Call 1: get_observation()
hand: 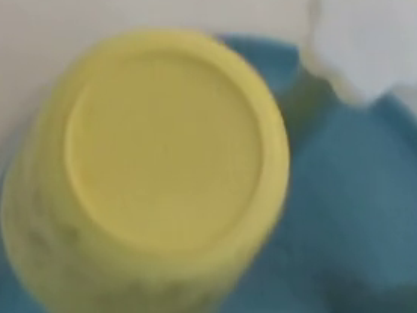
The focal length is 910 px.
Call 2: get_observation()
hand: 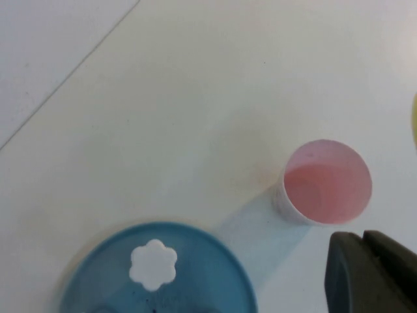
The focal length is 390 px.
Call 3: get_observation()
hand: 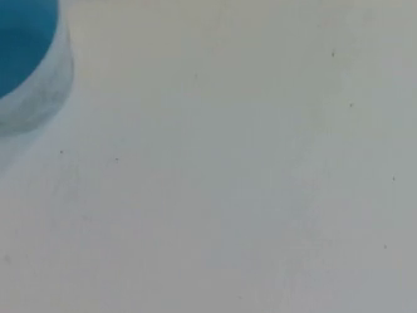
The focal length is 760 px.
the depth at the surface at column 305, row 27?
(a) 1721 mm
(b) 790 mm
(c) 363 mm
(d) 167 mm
(c)
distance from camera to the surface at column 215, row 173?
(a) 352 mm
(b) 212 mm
(a)
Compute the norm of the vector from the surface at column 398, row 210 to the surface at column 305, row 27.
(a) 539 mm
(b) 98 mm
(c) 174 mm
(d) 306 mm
(b)
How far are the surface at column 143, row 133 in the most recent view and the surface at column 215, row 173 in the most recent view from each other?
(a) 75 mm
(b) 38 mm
(b)
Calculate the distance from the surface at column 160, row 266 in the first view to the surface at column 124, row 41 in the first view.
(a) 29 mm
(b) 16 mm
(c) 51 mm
(c)
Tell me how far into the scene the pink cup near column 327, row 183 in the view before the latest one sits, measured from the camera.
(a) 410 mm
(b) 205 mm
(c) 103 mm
(a)
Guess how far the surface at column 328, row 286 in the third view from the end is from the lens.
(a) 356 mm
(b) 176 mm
(a)
